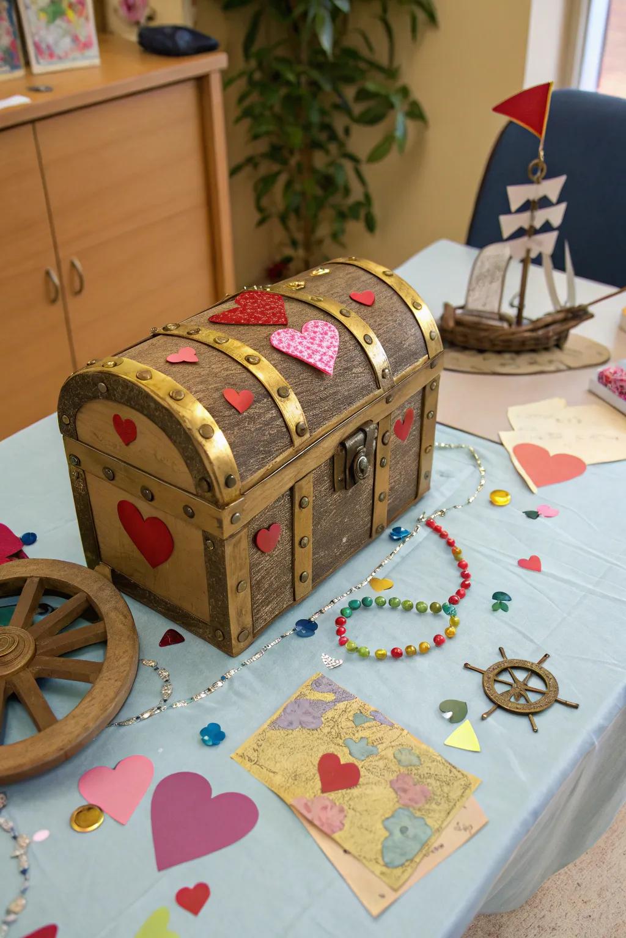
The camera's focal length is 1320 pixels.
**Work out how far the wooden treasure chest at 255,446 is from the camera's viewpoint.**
119.5 cm

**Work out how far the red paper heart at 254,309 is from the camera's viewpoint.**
131.0 cm

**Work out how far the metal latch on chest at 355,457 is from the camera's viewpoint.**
130.7 cm

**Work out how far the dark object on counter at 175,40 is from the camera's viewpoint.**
221.5 cm

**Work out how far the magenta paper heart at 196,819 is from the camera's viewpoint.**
110.4 cm

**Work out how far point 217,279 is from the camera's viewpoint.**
260.2 cm

